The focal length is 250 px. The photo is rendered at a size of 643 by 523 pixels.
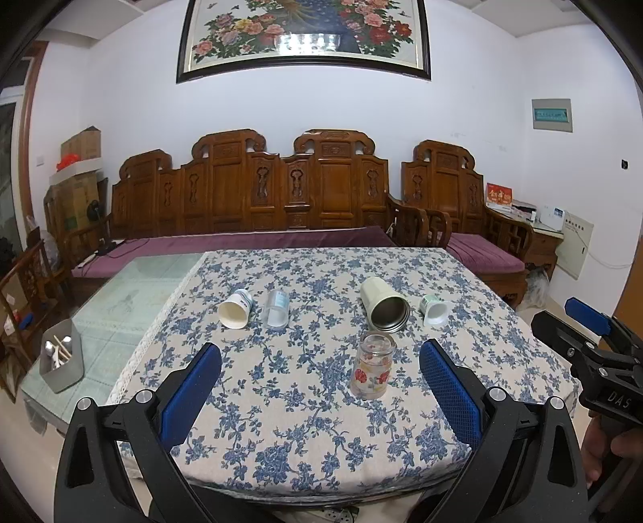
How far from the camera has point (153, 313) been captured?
54.6 cm

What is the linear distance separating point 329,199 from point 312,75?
88.7 cm

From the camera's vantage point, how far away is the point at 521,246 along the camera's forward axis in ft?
3.831

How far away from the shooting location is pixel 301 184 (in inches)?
58.71

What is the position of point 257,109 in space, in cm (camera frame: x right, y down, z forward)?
(-41.6, -107.8, 132.6)

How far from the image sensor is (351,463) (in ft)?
0.855

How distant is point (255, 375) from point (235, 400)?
0.206ft

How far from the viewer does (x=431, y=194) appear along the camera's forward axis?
153.8 cm

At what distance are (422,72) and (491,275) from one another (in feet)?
4.822

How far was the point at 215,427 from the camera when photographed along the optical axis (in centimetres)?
29.8

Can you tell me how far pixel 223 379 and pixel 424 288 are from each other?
579 mm

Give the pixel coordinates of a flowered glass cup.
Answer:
(372, 367)

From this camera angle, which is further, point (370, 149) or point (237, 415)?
point (370, 149)

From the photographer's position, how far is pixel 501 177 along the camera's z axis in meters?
1.499

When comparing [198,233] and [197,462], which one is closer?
[197,462]

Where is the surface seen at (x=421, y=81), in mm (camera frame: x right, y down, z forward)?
(722, -1371, 1264)

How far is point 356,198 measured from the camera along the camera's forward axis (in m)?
1.527

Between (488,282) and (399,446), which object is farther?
(488,282)
